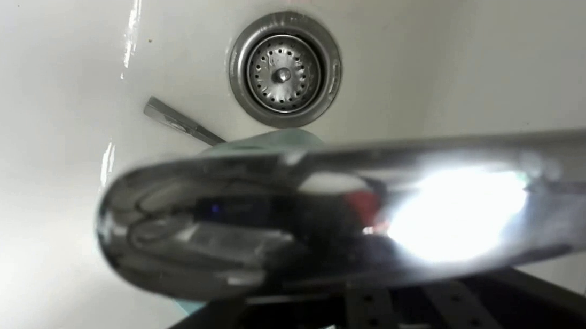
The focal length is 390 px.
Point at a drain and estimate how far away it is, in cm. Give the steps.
Pixel: (286, 64)
Edges: (234, 47), (336, 92)
Span in pixels = √((336 - 234)² + (92 - 47)²) = 111 px
Actual span ≈ 11.6 cm
Depth = focal length · actual span / span in pixels = 390 · 11.6 / 111 = 40.8 cm
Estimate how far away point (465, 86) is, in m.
0.395
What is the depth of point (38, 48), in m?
0.379
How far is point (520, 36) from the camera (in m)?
0.375
